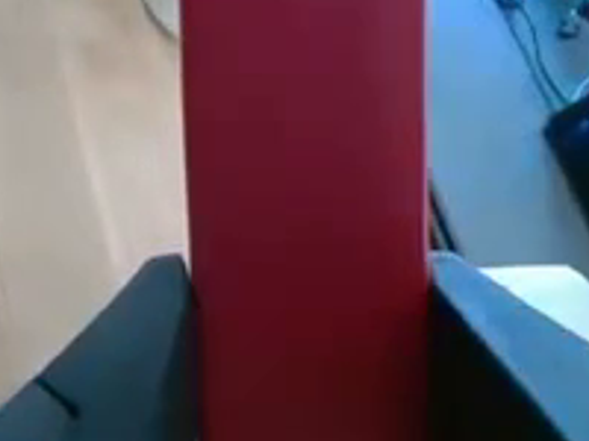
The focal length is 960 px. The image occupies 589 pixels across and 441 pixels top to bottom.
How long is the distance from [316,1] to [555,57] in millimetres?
3274

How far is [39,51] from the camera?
1.203ft

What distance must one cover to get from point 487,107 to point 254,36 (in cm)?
273.3

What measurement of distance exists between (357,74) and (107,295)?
25.9cm

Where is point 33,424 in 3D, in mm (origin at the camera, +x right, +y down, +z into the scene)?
(-19, 14, 68)

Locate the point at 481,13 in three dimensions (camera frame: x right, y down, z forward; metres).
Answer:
(0.584, -0.661, 3.036)

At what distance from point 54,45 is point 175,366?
316 millimetres

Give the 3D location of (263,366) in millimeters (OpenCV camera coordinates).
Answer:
(-3, 14, 96)

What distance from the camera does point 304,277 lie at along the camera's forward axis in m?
0.095

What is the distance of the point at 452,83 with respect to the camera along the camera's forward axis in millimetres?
2654

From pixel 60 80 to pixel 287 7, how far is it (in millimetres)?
294

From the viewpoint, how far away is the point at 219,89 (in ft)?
0.300

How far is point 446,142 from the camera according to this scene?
246.0 centimetres

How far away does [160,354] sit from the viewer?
81mm

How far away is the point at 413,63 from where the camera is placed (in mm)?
92

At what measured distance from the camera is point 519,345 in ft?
0.276

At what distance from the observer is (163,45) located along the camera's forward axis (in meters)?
0.424
